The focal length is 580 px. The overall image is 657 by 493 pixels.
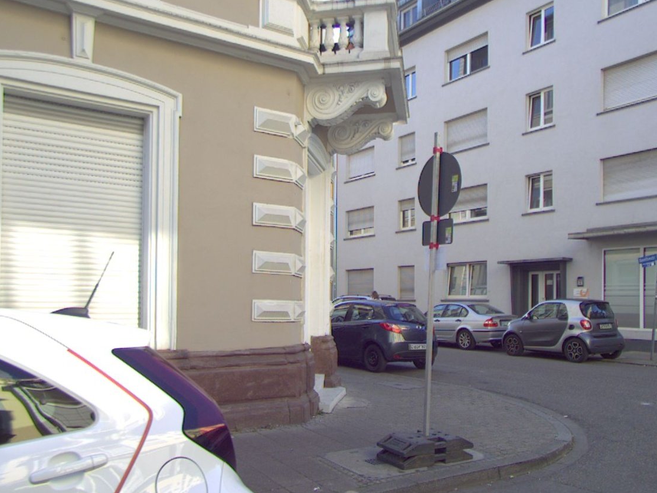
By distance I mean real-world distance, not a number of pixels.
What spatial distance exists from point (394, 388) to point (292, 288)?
3038mm

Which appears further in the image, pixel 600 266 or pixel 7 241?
pixel 600 266

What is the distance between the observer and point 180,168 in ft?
20.6

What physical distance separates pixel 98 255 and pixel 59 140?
1.16m

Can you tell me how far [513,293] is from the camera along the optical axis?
68.3ft

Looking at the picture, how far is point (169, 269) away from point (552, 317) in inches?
466

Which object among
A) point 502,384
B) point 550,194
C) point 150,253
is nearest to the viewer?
point 150,253

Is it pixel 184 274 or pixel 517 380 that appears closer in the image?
pixel 184 274

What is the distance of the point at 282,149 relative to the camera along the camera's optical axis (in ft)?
23.2

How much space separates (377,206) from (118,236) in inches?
840

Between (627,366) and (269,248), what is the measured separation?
9.58 m

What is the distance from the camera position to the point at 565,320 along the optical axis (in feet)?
48.9

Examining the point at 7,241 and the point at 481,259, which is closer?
the point at 7,241

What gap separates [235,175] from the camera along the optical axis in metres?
6.66

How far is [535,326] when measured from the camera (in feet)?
50.8

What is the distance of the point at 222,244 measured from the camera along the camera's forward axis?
21.4 ft

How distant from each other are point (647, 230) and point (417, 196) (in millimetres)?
14131

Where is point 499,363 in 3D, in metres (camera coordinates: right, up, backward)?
(3.76, -2.50, -12.85)

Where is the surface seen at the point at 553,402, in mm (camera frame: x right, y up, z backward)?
(3373, -2258, -8768)

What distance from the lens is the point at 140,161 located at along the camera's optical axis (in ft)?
20.6

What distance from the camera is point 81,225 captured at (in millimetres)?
5918

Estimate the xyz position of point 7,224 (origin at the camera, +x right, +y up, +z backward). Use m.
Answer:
(-3.13, 0.21, -5.55)

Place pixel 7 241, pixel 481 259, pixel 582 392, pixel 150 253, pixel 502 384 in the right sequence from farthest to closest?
1. pixel 481 259
2. pixel 502 384
3. pixel 582 392
4. pixel 150 253
5. pixel 7 241
